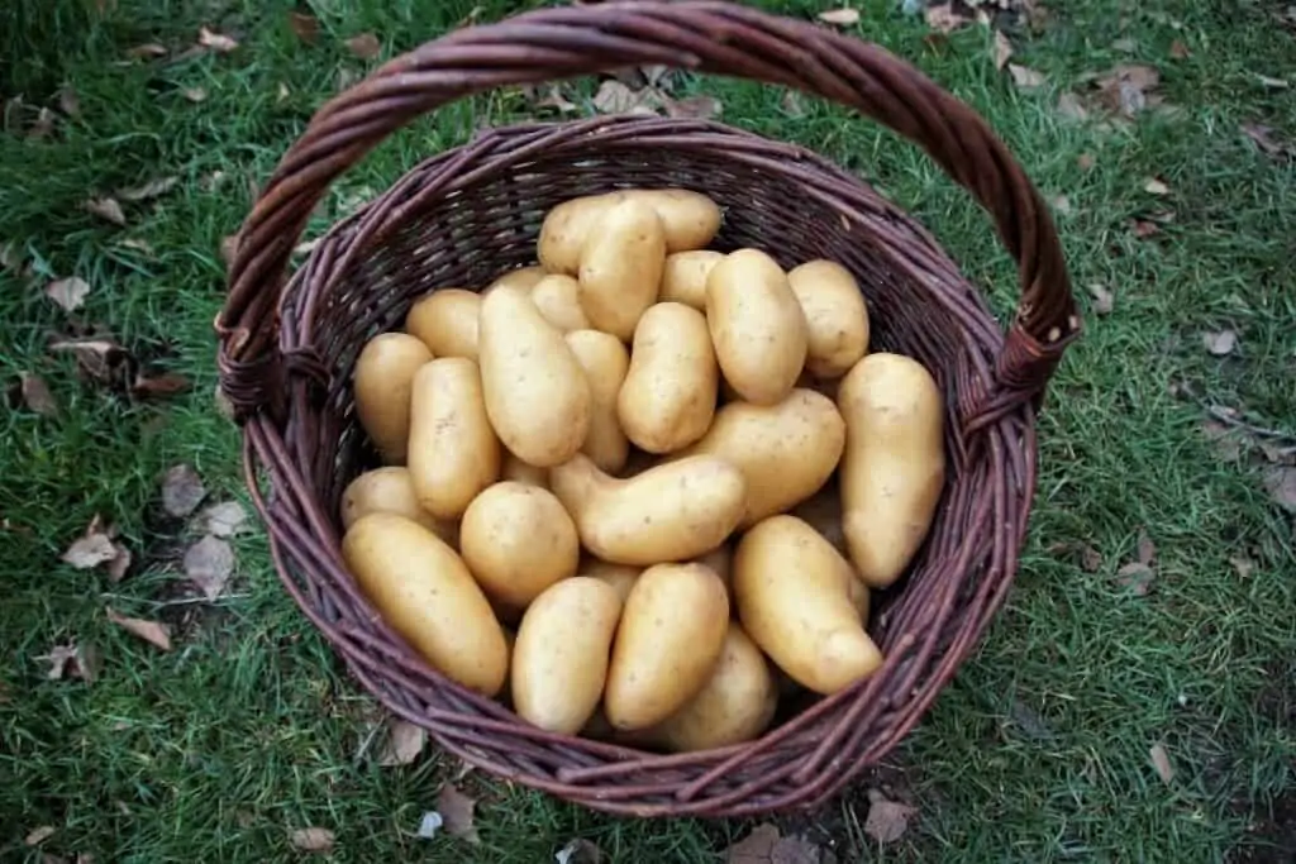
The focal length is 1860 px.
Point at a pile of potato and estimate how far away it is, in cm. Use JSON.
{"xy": [643, 480], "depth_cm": 78.7}
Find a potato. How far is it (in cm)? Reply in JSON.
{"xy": [889, 463], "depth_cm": 81.4}
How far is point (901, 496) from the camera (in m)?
0.81
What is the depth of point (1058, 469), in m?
1.02
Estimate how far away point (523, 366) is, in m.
0.77
